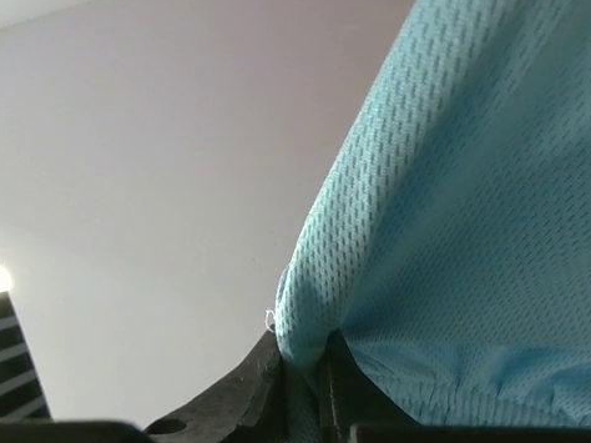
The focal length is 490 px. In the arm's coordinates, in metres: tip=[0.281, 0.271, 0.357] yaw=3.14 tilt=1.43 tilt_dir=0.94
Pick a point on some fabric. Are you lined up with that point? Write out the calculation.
Fabric: at (504, 247)
Spot straight below the gripper: (463, 298)
Offset right in the image ≈ -0.012 m (measured in the arm's xy plane; from this camera angle, the point appears right of the landing spot)
Offset up in the image ≈ -0.001 m
Image right, in the arm's axes = (cos(yaw), sin(yaw)) = (cos(3.14), sin(3.14)) = (-1.000, 0.002)
Image up, in the arm's axes = (-sin(yaw), cos(yaw)) = (-0.002, -1.000)
Move = offset right × image right + offset up × image up = -0.012 × (-1.000, 0.002) + (-0.001) × (-0.002, -1.000) = (0.012, 0.001) m
Goal = tip + move = (0.281, 0.271) + (0.012, 0.001) = (0.293, 0.272) m
Length of the move = √(0.012² + 0.001²) = 0.012 m
Lined up (within 0.02 m)? 0.012 < 0.02, so yes
